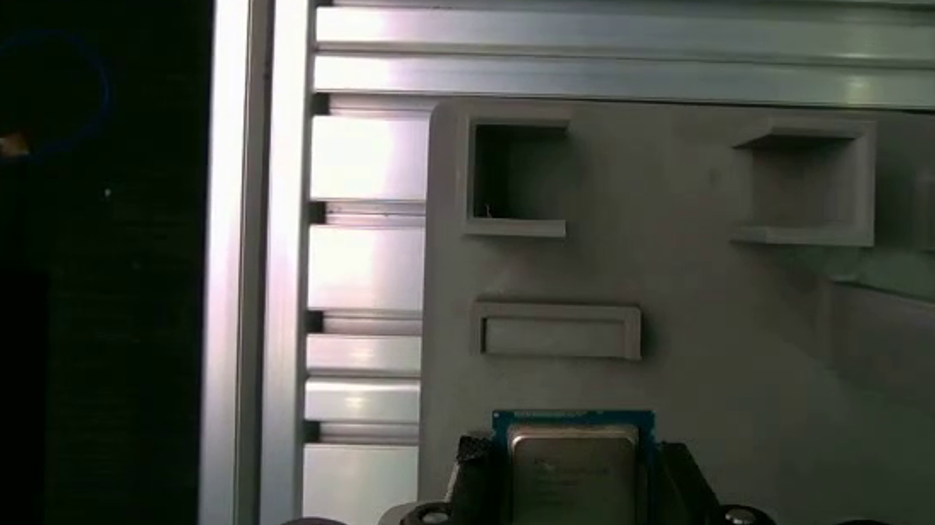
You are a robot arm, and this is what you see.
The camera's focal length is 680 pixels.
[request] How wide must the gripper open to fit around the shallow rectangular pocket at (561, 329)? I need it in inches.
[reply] 0.7
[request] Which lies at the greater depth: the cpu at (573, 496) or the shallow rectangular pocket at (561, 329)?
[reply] shallow rectangular pocket
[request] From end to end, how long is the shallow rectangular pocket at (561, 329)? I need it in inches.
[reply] 2.2
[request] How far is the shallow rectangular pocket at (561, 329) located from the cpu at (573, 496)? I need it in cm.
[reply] 8.5
